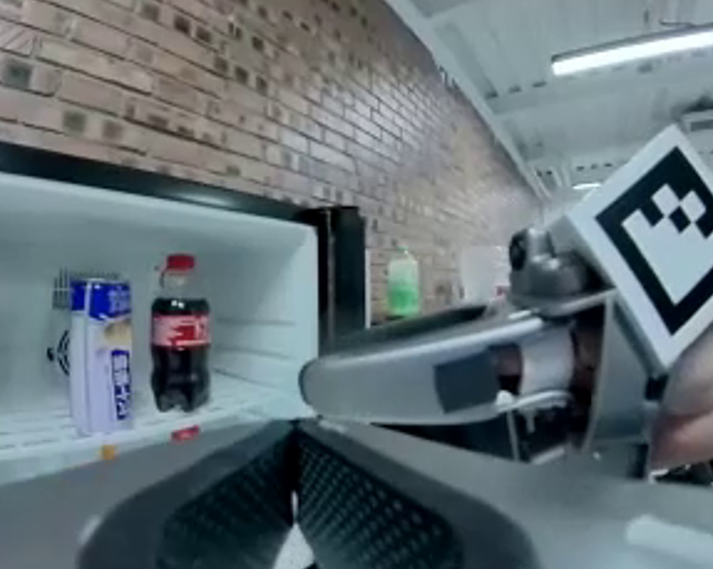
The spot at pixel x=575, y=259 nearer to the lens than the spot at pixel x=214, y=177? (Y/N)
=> Y
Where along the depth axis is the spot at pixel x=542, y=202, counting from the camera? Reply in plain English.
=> About 541.8 centimetres.
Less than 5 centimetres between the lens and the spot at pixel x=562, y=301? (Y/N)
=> N
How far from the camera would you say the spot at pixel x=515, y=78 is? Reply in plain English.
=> The spot at pixel x=515, y=78 sits about 304.1 centimetres away.
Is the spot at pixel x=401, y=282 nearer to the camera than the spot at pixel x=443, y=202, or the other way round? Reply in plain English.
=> The closer one is the spot at pixel x=401, y=282.
